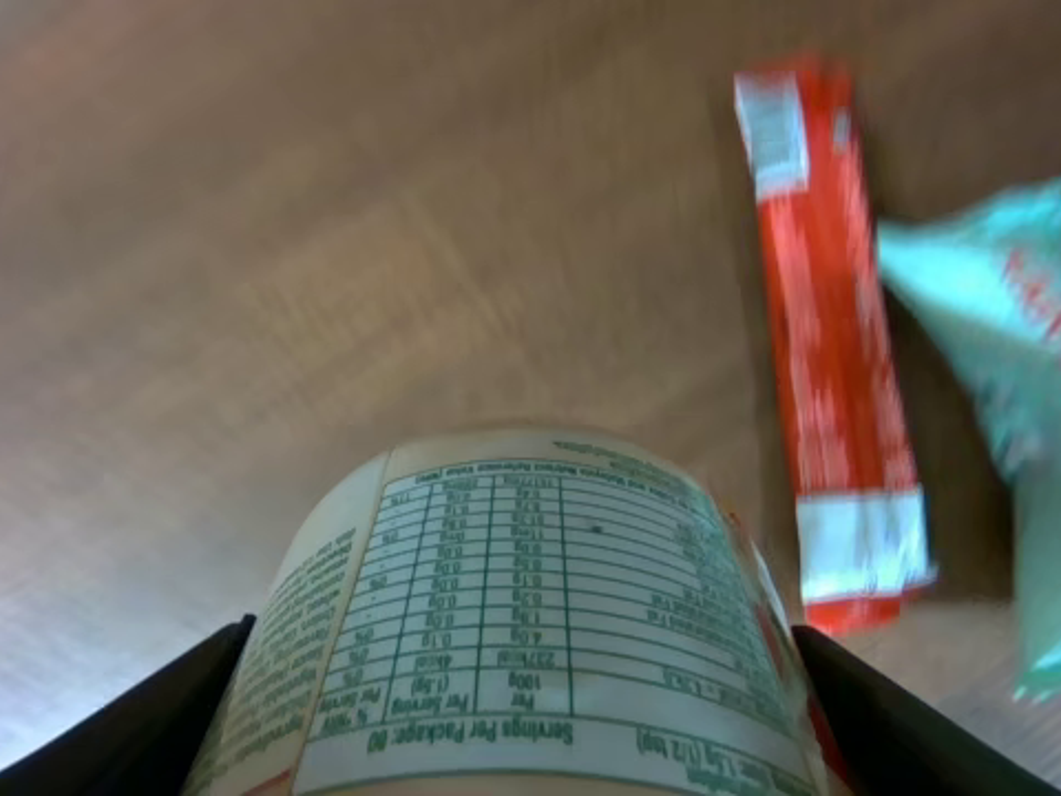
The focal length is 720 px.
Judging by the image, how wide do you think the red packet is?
27 mm
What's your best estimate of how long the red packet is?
160 mm
